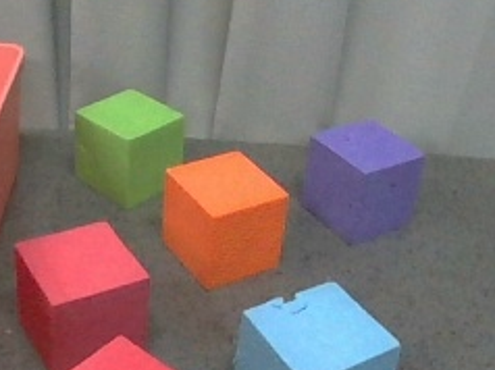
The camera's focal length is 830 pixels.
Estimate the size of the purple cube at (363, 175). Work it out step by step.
Physical size ≈ 9.3 cm
Edges: (355, 241), (370, 121)
Size in pixels = √((370 − 355)² + (241 − 121)²) = 121 px
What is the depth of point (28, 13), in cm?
67.3
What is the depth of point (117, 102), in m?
0.64
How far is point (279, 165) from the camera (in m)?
0.70
